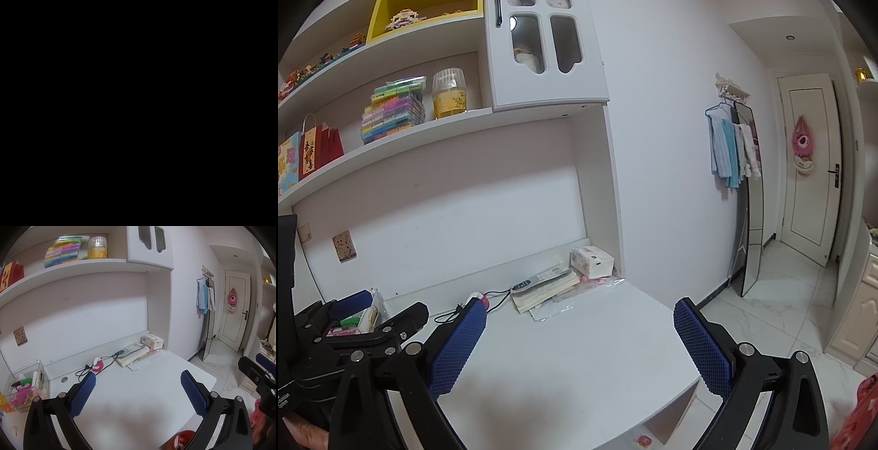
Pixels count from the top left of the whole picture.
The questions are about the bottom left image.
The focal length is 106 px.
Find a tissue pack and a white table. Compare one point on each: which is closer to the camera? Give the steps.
Tissue pack: pixel (152, 341), depth ≈ 68.1 cm
White table: pixel (138, 398), depth ≈ 41.4 cm
Depths: 41.4 < 68.1
Closer to the camera: white table
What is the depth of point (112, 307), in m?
0.592
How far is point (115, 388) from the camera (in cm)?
46.2
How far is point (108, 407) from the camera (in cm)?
37.3
